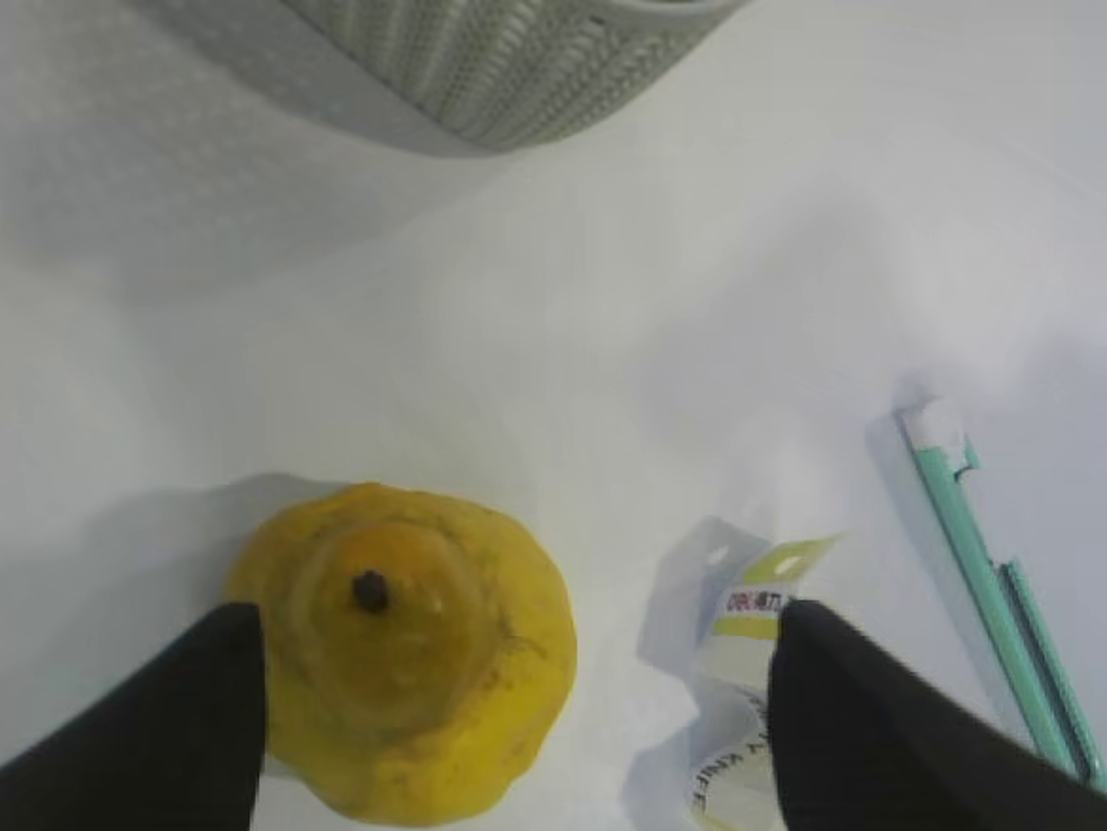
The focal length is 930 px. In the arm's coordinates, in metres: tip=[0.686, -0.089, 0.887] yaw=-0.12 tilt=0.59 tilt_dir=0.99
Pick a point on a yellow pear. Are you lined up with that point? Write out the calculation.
Yellow pear: pixel (419, 619)
Going straight down, the gripper lands at: (460, 647)
Gap right in the image ~ -0.007 m
Gap up in the image ~ 0.004 m
Image right, in the arm's axes = (cos(yaw), sin(yaw)) = (cos(-0.12), sin(-0.12)) = (0.993, -0.120)
Image up, in the arm's axes = (-sin(yaw), cos(yaw)) = (0.120, 0.993)
Move = gap right * image right + gap up * image up = -0.007 * (0.993, -0.120) + 0.004 * (0.120, 0.993) = (-0.006, 0.005) m
New position = tip + move = (0.686, -0.089) + (-0.006, 0.005) = (0.680, -0.084) m
Length of the move = sqrt((-0.006)**2 + 0.005**2) = 0.008 m
Lined up (within 0.02 m)? 0.008 < 0.02, so yes
